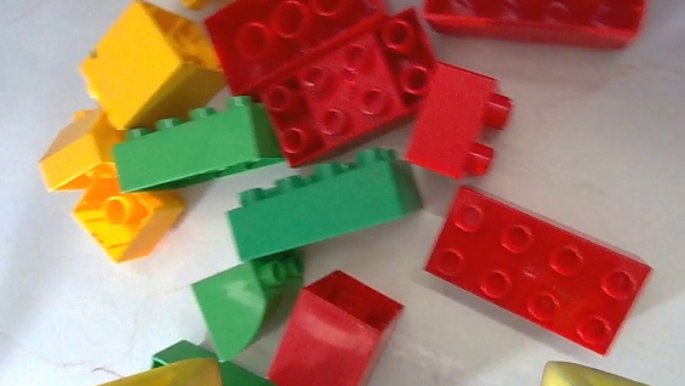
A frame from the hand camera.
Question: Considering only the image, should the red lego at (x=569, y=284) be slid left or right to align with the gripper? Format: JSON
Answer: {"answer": "left"}

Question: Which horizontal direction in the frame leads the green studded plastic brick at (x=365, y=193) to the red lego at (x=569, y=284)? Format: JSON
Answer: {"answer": "right"}

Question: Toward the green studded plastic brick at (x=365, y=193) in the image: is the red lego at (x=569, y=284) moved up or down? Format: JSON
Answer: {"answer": "up"}

